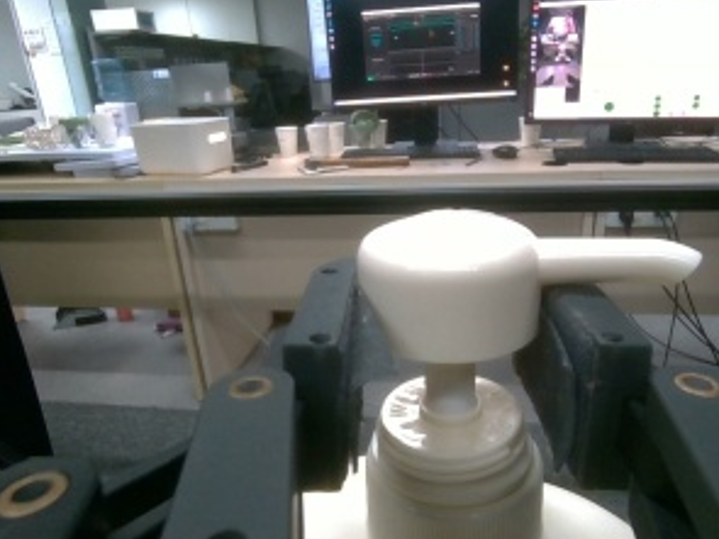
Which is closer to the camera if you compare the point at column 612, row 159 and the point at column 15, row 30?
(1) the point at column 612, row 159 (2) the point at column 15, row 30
1
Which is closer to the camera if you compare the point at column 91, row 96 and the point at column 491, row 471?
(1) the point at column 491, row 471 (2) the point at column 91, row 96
1
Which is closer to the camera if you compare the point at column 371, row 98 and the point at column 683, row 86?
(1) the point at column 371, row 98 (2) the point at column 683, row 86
2
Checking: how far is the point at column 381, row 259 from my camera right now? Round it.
0.1 meters
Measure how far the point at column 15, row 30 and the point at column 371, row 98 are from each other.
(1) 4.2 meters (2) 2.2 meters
1
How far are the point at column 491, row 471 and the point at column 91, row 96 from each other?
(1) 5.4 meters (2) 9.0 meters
1
